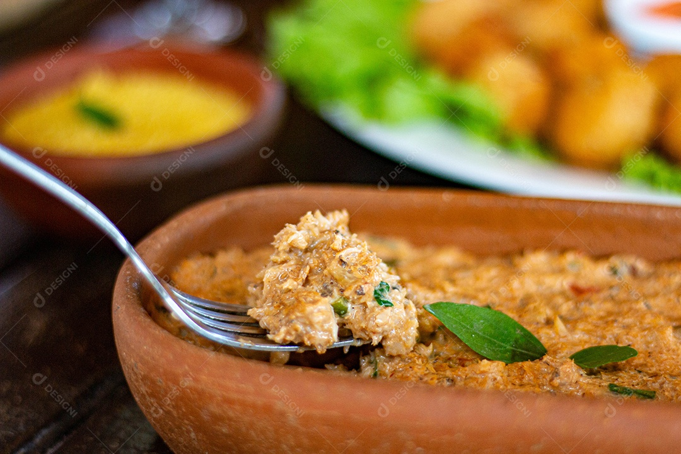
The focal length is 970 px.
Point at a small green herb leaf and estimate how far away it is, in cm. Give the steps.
Position in the image: (488, 331)
Endpoints: (426, 304), (542, 356)
Size in the image = √((542 − 426)² + (356 − 304)²) = 127 px
Real size ≈ 3.1 cm
Distance = focal length × real size ÷ size in the image = 970 × 3.1 ÷ 127 = 23.7 cm
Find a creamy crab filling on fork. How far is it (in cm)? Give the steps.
Position in the image: (330, 289)
Endpoints: (269, 262), (417, 327)
Size in the image = √((417 − 269)² + (327 − 262)²) = 162 px
Real size ≈ 3.9 cm
Distance = focal length × real size ÷ size in the image = 970 × 3.9 ÷ 162 = 23.4 cm
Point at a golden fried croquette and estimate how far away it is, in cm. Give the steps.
Position in the image: (604, 118)
Endpoints: (556, 149), (652, 84)
Size in the image = √((652 − 556)² + (149 − 84)²) = 116 px
Real size ≈ 4.5 cm
Distance = focal length × real size ÷ size in the image = 970 × 4.5 ÷ 116 = 37.6 cm
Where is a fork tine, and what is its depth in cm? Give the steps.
Position in the image: (236, 325)
Endpoints: (167, 288), (364, 342)
Size in the image = √((364 − 167)² + (342 − 288)²) = 204 px
Real size ≈ 5.0 cm
Distance = focal length × real size ÷ size in the image = 970 × 5.0 ÷ 204 = 23.8 cm
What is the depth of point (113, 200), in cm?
31.1
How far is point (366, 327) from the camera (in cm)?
22.7
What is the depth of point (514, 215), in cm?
27.1
